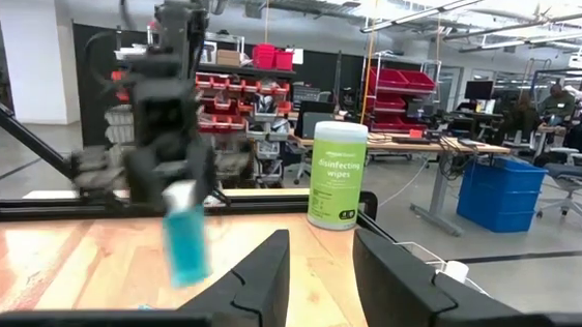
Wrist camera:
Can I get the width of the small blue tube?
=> 3.5cm
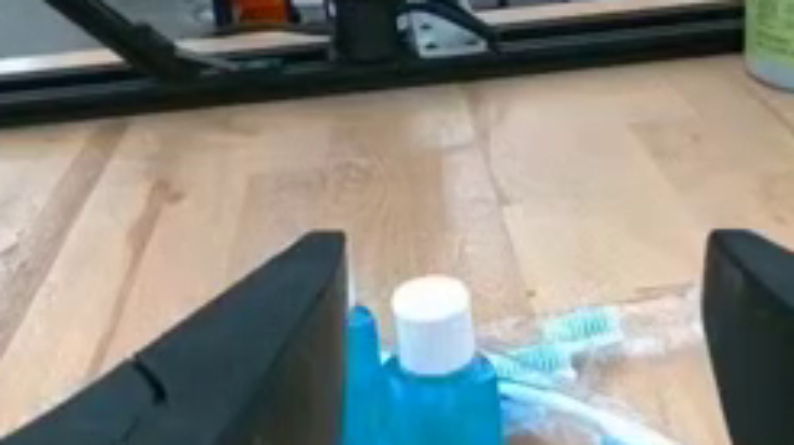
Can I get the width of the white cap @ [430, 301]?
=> 2.2cm
